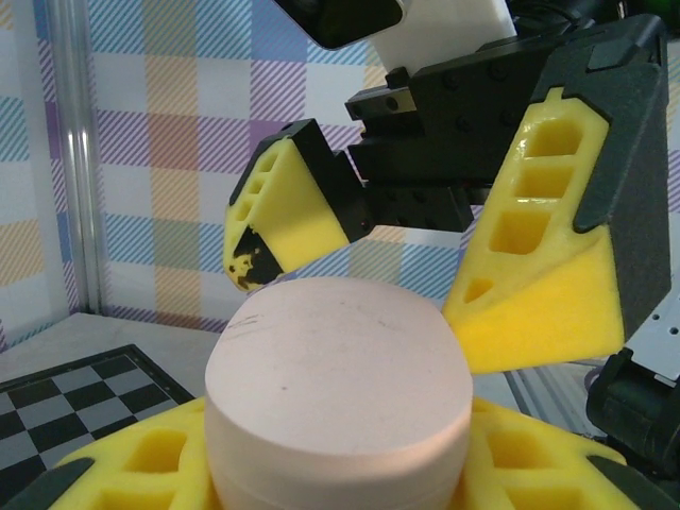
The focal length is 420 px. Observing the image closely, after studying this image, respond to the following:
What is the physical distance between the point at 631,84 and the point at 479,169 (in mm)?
68

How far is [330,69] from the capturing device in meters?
0.63

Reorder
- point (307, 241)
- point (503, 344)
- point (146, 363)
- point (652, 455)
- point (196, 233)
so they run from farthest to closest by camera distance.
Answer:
point (196, 233) > point (146, 363) > point (652, 455) > point (307, 241) > point (503, 344)

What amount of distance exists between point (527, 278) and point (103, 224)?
0.81m

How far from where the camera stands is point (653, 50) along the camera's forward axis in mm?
92

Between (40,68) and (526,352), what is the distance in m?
0.79

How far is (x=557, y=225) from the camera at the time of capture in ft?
0.26

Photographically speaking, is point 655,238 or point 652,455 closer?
point 655,238

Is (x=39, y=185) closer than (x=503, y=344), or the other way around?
(x=503, y=344)

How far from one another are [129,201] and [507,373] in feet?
2.25

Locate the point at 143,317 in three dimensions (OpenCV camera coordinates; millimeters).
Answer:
(-360, 115, 786)

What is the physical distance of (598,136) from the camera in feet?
0.27

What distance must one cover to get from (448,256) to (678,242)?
333mm

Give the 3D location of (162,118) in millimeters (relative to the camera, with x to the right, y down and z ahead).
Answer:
(-283, -227, 683)

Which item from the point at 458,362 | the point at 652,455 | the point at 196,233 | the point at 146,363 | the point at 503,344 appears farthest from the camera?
the point at 196,233

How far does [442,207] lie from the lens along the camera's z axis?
0.17 metres

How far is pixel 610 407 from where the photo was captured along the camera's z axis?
0.36 meters

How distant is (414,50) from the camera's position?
14.8 cm

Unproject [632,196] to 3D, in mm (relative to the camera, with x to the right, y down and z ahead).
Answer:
(57, -11, 78)

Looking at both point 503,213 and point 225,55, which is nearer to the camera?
point 503,213

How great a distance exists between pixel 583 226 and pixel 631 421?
1.186ft

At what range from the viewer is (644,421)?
0.33 m

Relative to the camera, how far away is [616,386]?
0.36 metres
